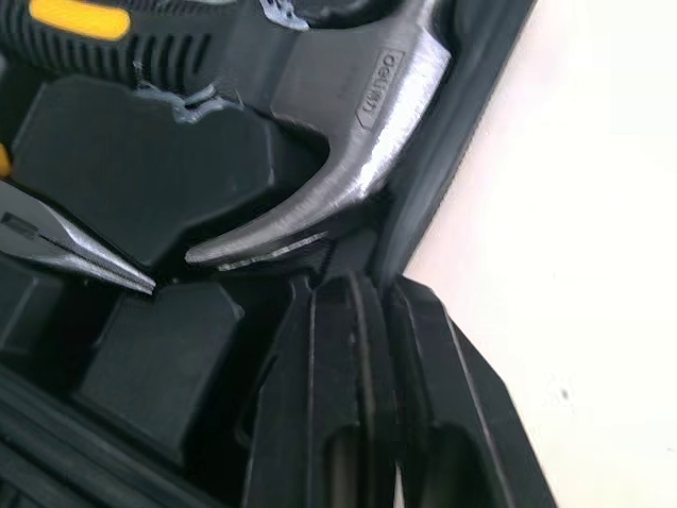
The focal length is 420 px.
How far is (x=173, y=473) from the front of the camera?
0.298ft

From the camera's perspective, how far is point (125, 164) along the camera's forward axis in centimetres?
11.5

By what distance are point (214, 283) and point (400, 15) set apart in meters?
0.08

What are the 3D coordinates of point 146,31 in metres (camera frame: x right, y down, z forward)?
(-0.055, -0.064, 0.118)

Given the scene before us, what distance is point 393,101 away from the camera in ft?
0.32

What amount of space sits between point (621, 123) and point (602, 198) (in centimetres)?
2.4

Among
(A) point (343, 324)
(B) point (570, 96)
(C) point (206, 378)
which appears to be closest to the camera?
(A) point (343, 324)

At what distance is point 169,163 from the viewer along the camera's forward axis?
0.363 feet

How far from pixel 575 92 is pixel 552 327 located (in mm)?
70

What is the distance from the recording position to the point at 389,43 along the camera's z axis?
0.10 m

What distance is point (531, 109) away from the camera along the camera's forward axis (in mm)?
123

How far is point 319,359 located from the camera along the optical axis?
6.2cm

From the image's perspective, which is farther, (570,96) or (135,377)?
(570,96)

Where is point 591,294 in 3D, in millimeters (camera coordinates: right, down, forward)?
(67, 11, 110)

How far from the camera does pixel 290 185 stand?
0.10 metres

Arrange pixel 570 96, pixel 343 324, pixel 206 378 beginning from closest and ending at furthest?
pixel 343 324 < pixel 206 378 < pixel 570 96

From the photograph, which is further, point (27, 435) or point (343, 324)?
point (27, 435)

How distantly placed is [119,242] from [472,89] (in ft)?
0.32

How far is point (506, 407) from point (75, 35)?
0.15 m

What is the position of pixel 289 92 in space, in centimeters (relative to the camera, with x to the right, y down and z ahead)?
(-1.3, -4.2, 10.7)

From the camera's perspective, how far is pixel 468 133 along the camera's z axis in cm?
9.7

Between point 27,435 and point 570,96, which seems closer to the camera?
point 27,435

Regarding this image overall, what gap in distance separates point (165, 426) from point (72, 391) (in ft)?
0.09
